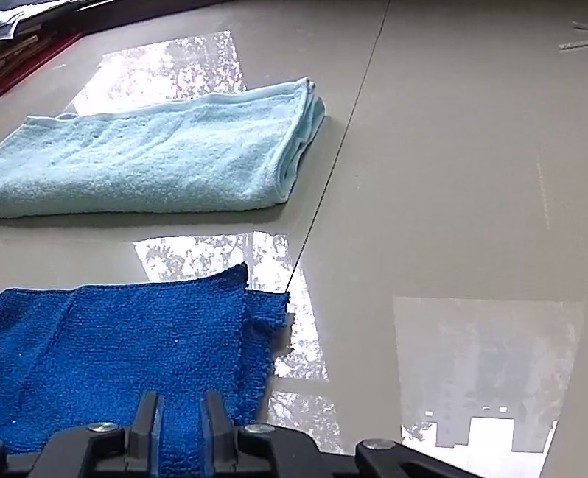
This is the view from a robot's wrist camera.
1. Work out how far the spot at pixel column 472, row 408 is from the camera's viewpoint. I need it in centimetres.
About 20.5 centimetres
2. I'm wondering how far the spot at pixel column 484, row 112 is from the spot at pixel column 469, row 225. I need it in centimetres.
About 13.8 centimetres
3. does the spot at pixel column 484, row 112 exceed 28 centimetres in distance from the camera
Yes
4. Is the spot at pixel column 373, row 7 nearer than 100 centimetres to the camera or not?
Yes
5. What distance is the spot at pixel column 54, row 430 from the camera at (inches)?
About 7.8 inches
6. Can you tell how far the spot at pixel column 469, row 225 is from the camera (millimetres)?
About 292 millimetres
